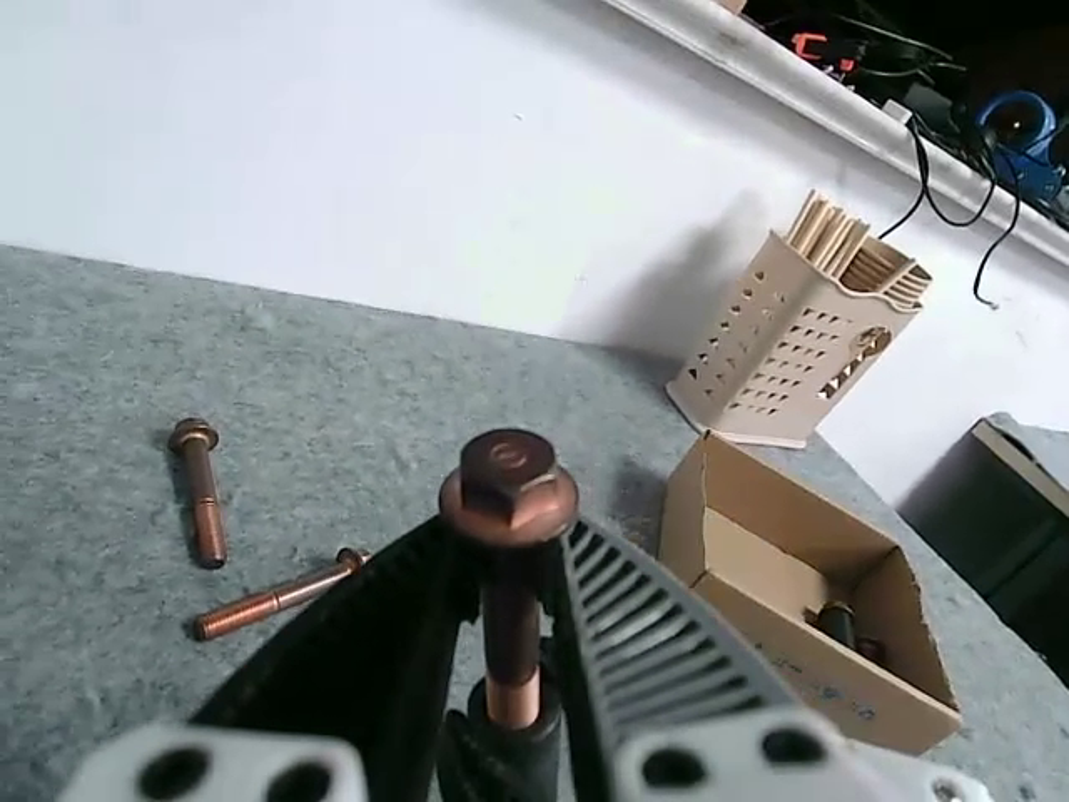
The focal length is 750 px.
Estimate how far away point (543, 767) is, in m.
0.143
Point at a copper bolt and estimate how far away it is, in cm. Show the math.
Pixel: (261, 605)
Opposite edges: (194, 635), (370, 554)
Size in the image = sqrt((370 - 194)^2 + (635 - 554)^2) = 194 px
True size ≈ 7.4 cm
Depth = focal length * true size / size in the image = 750 * 7.4 / 194 = 28.6 cm
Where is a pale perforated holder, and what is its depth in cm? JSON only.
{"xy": [792, 338], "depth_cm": 56.4}
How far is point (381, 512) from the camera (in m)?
0.370
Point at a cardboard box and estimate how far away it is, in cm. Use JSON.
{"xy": [765, 550], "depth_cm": 51.0}
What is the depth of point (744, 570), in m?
0.476
